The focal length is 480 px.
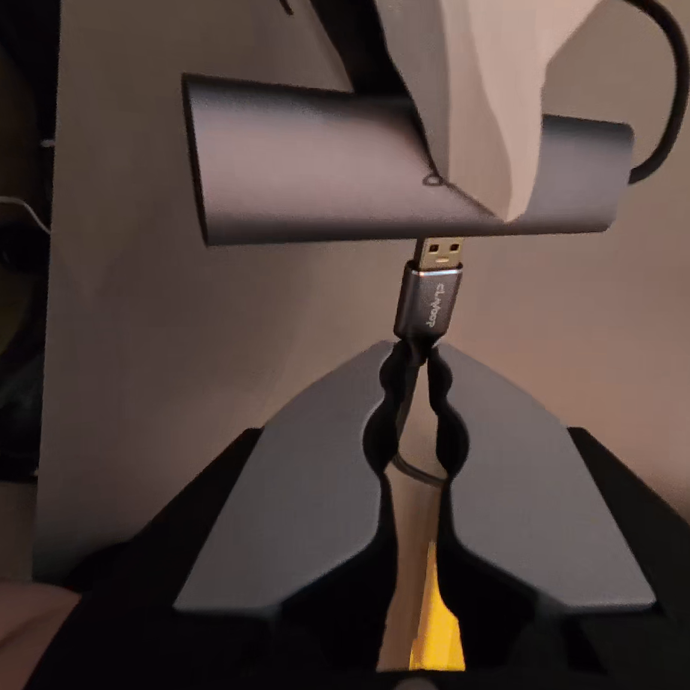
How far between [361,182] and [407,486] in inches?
9.22

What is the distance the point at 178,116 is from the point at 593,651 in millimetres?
316

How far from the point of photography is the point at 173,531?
0.257 feet

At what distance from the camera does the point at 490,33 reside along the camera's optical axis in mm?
73

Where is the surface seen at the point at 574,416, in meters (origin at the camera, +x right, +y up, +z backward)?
(0.151, -0.047, -0.288)

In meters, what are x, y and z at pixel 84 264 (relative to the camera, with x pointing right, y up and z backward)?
(-0.140, 0.043, -0.304)

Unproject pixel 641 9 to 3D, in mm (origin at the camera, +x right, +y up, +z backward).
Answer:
(180, 200, -274)

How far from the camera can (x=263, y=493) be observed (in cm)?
8.3

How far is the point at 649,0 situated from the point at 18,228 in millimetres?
427

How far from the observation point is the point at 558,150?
0.113 meters

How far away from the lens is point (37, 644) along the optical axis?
234mm

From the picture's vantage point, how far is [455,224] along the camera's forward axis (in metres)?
0.113

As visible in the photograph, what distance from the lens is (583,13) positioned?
8.4cm

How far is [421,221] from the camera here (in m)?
0.110

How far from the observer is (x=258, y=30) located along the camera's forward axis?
29.2 cm
